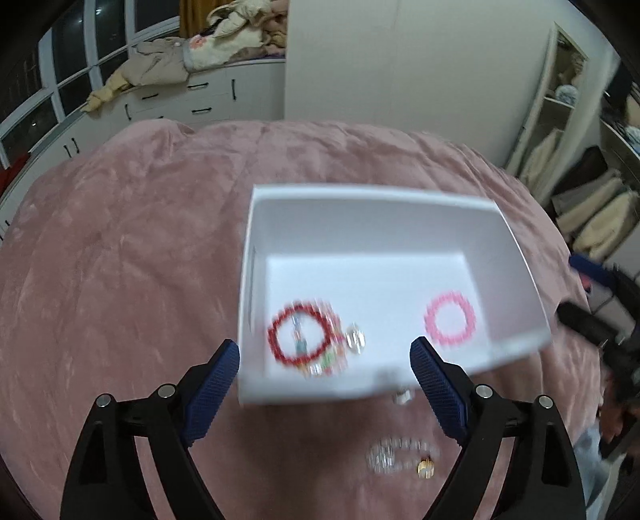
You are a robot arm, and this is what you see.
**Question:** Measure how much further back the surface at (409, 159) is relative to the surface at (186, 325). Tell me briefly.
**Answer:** Roughly 17.0 cm farther from the camera.

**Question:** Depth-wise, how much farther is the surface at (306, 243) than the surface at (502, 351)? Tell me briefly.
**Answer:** About 12.4 cm.

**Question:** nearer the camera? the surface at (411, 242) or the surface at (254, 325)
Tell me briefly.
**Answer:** The surface at (254, 325), by the look of it.

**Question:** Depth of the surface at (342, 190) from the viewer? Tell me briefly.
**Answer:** About 22.1 cm.

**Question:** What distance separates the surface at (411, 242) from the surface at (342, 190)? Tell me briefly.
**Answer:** Around 11.7 cm, point to point.

